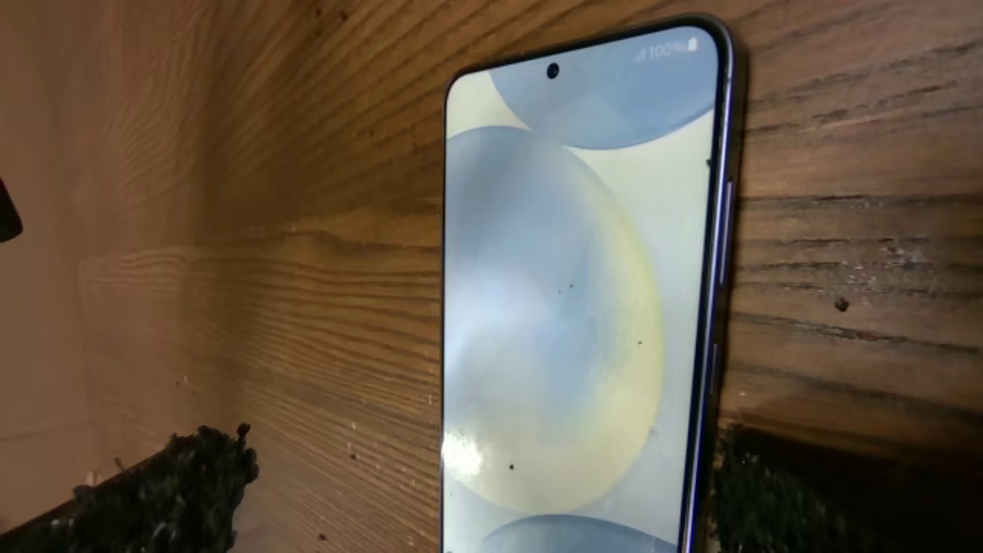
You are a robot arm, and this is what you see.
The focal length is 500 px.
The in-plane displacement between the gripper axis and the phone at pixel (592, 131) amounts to 2.2cm to the right and 5.5cm up.
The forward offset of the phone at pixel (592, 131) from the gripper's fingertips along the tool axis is 3.7cm.
